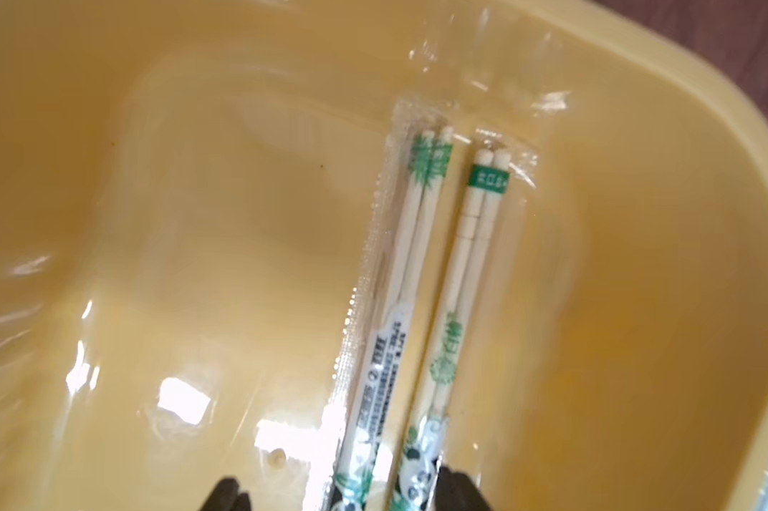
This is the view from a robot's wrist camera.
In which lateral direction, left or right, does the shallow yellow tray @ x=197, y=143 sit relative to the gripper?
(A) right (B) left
(B)
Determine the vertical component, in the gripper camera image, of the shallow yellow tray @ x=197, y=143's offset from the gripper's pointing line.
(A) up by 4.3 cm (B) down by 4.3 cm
(A)
